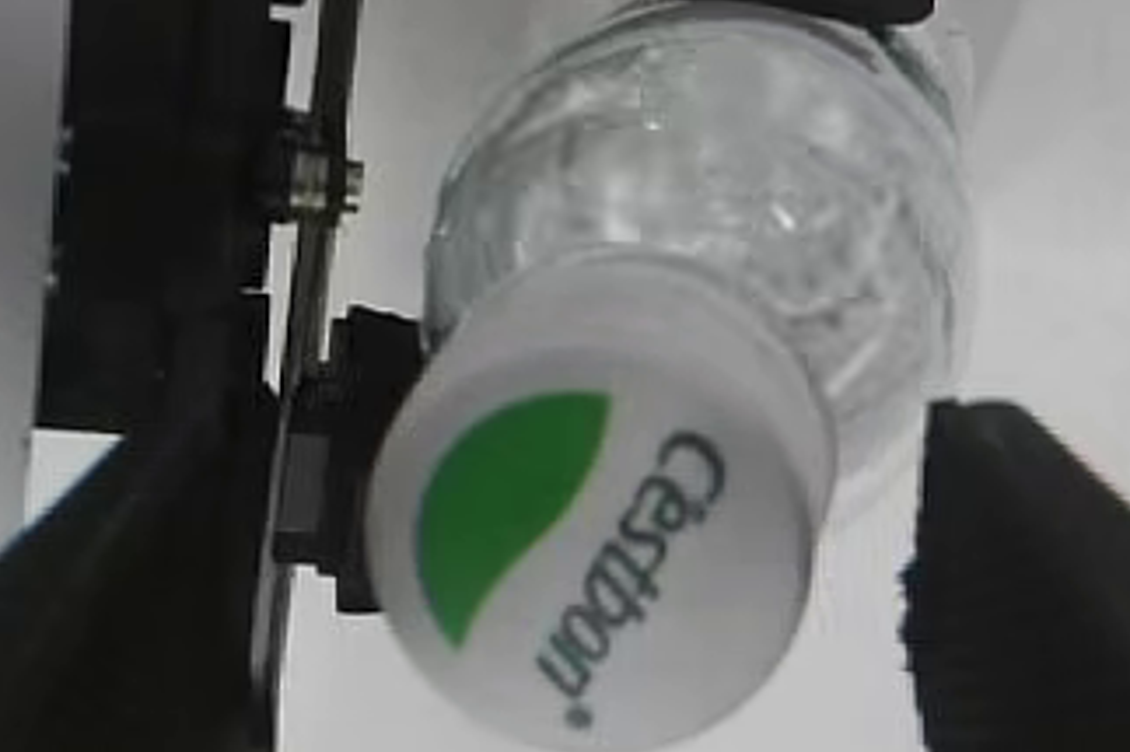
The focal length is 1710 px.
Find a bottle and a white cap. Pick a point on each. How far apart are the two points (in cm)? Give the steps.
Bottle: at (697, 320), depth ≈ 12.4 cm
White cap: at (603, 477), depth ≈ 12.2 cm
Offset across the image ≈ 1.3 cm
Depth offset = 12.4 - 12.2 = 0.2 cm
Total distance = sqrt(offset across the image^2 + depth offset^2) = sqrt(1.3^2 + 0.2^2) = 1.3 cm
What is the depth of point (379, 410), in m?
0.229
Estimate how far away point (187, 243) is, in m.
0.193
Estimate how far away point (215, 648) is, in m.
0.114
